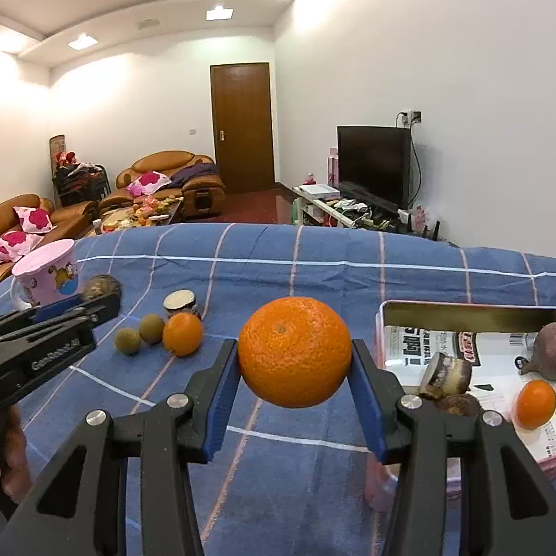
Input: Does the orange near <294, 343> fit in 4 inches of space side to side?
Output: Yes
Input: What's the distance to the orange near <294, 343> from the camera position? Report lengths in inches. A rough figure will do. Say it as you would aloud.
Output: Four inches
